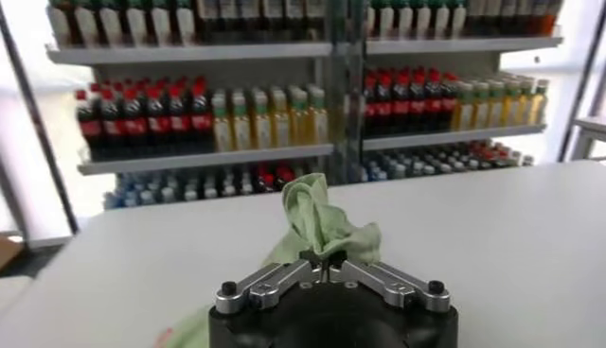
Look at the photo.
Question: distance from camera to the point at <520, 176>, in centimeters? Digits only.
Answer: 70.6

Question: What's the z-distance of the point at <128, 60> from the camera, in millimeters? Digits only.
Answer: 967

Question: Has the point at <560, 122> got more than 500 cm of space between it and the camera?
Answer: No.

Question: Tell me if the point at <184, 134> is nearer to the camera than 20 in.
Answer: No.

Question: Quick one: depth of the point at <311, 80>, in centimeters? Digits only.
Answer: 142.0

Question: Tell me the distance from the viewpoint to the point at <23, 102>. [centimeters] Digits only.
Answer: 148.8

